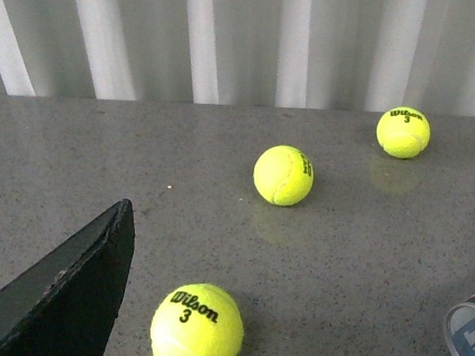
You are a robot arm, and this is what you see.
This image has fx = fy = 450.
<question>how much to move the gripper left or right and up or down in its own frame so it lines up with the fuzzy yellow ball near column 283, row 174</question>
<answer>Right by 0.2 in, then down by 8.3 in.</answer>
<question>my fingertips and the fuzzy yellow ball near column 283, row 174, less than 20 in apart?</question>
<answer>Yes.</answer>
